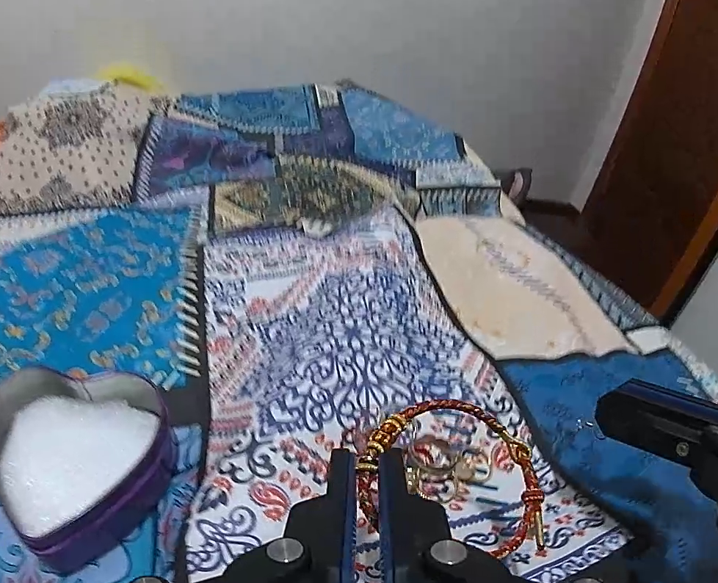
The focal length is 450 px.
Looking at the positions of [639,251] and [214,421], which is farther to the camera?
[639,251]

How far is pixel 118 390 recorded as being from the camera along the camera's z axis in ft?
0.66

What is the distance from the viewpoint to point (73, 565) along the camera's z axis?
14.0 centimetres

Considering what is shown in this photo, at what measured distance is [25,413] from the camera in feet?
0.58

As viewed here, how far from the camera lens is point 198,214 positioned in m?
0.43

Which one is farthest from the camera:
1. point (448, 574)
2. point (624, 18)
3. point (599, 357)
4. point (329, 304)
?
point (624, 18)

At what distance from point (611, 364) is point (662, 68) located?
6.751 feet

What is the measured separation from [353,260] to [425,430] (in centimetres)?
13.5

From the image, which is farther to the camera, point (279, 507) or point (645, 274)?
point (645, 274)

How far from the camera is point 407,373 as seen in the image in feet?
0.73

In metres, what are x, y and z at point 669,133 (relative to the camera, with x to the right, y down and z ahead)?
(1.332, -0.743, 1.548)

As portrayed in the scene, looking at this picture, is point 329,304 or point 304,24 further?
point 304,24

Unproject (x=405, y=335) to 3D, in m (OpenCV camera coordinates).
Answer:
(0.026, 0.024, 0.246)

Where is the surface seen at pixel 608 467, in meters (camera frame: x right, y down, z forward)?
(0.123, 0.083, 0.185)

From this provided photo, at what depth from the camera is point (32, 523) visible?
0.13 metres

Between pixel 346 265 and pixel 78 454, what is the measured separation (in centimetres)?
19.6

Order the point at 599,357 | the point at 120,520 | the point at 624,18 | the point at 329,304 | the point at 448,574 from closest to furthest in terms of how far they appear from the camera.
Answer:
the point at 448,574 < the point at 120,520 < the point at 329,304 < the point at 599,357 < the point at 624,18

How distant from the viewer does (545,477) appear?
0.18 meters

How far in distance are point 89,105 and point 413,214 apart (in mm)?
477

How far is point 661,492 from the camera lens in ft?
0.53

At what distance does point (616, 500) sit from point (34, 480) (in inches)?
10.45

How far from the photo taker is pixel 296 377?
0.21 m

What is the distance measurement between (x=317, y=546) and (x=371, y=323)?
0.17 meters
